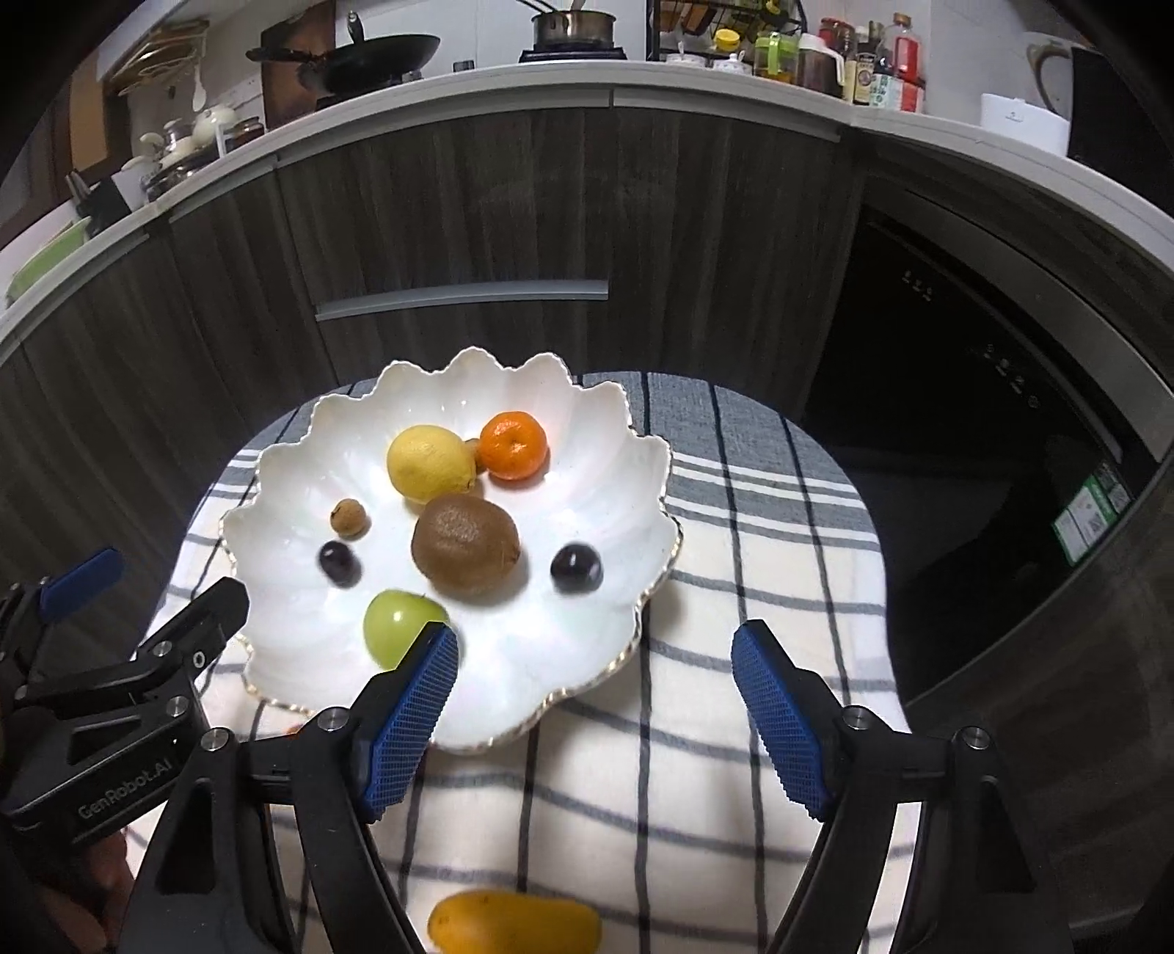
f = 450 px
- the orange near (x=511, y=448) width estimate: 4.7 cm
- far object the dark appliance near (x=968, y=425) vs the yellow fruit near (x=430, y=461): the dark appliance
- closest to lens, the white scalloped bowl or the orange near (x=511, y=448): the white scalloped bowl
